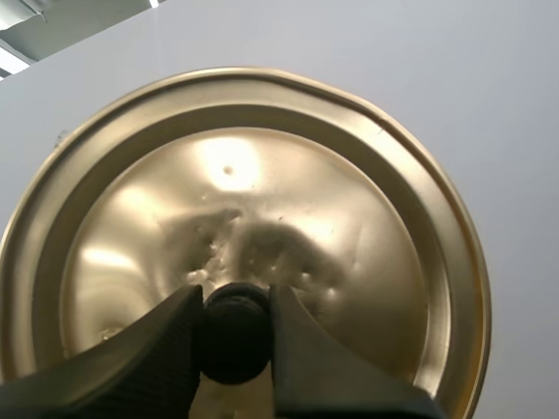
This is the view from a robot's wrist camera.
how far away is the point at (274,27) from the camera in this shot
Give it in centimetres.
31
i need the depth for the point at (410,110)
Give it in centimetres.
30
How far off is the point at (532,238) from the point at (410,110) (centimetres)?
14
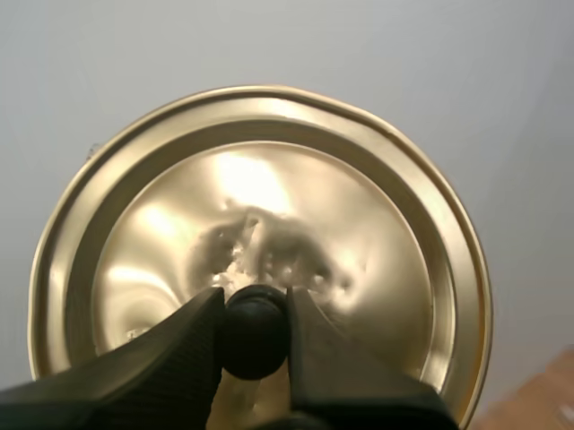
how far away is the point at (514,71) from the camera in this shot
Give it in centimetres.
39
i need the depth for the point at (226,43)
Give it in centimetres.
38
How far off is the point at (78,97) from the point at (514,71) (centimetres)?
49
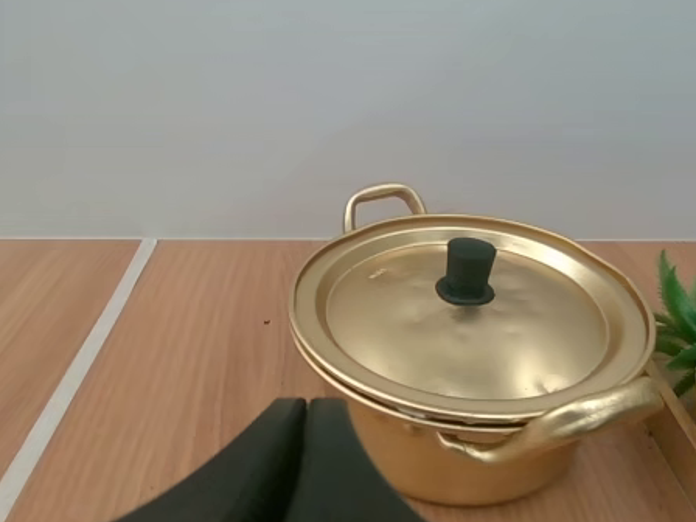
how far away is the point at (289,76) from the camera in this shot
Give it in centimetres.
43
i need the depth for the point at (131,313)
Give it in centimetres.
41
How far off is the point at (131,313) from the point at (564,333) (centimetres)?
28
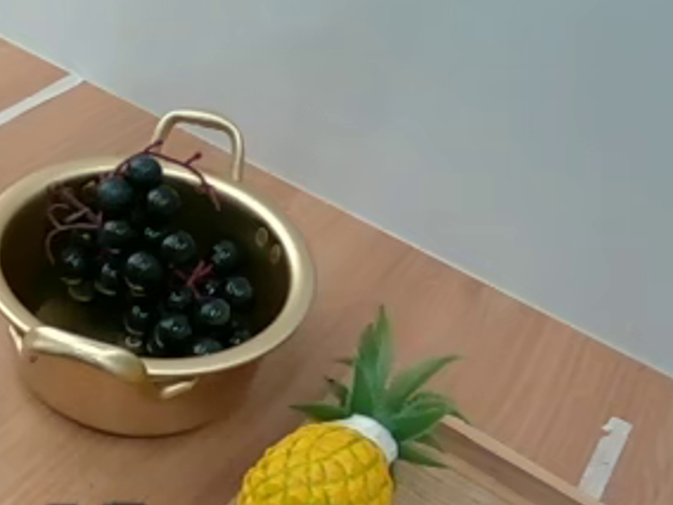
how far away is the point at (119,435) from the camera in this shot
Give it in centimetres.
44
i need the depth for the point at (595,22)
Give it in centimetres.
50
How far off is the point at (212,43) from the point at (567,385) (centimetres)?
32
